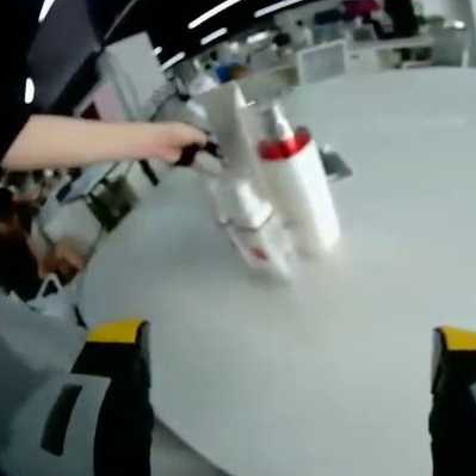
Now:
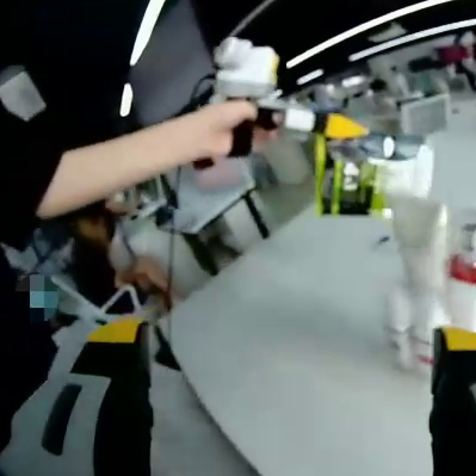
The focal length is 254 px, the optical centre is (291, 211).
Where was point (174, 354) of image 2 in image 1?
[81, 313]
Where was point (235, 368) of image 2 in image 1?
[122, 305]
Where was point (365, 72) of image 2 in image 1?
[271, 27]
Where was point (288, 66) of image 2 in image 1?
[190, 26]
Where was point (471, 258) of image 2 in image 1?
[278, 134]
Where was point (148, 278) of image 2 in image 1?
[67, 262]
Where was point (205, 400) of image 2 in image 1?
hidden
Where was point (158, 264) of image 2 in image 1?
[74, 245]
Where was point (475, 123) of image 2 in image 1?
[375, 65]
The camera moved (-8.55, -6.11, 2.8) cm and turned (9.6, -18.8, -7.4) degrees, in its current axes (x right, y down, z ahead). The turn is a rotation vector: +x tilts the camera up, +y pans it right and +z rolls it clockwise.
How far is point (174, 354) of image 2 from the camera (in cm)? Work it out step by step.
Same point in image 1: (81, 313)
Lens distortion: too large to triangulate
Depth ≈ 37.5 cm
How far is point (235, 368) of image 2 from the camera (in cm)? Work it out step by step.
Same point in image 1: (122, 305)
Lens distortion: too large to triangulate
Depth ≈ 31.3 cm
